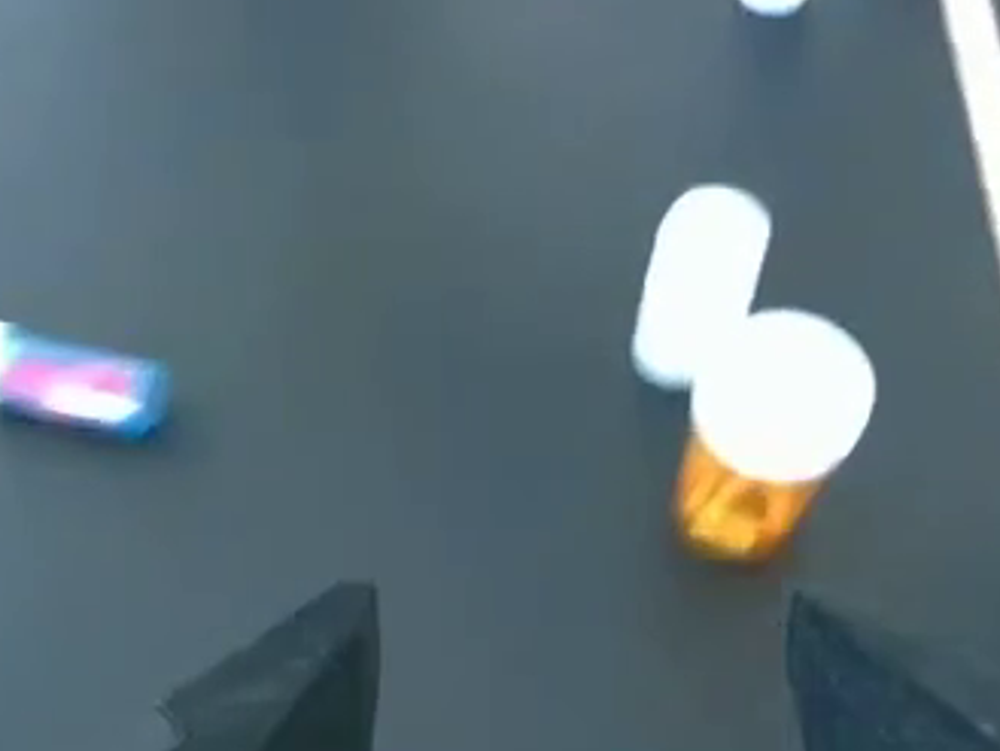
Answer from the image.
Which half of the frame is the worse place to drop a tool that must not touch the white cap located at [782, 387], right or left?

right

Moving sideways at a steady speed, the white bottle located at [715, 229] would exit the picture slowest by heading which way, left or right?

left

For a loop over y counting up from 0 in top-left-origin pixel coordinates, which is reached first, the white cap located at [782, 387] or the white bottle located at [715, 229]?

the white bottle

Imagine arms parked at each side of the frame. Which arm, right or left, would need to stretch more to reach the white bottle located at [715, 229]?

left

